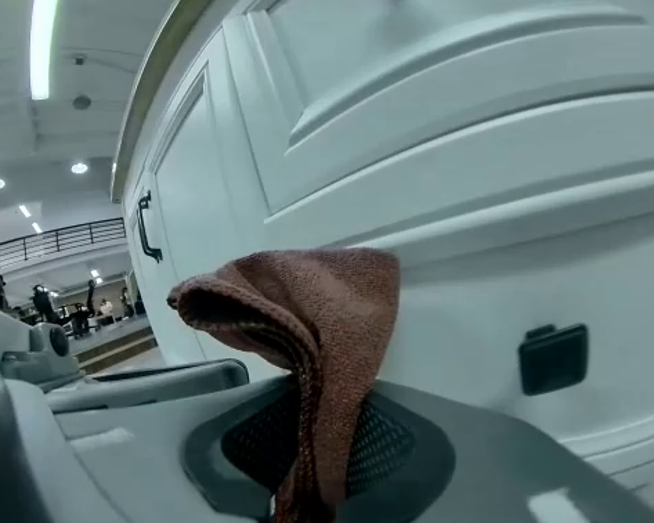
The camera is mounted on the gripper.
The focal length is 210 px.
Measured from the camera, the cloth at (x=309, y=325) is 83mm away.
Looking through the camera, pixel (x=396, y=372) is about 112mm away.
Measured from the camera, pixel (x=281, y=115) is 120mm away.
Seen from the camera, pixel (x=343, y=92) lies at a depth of 96mm.
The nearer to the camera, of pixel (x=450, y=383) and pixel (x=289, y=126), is pixel (x=450, y=383).
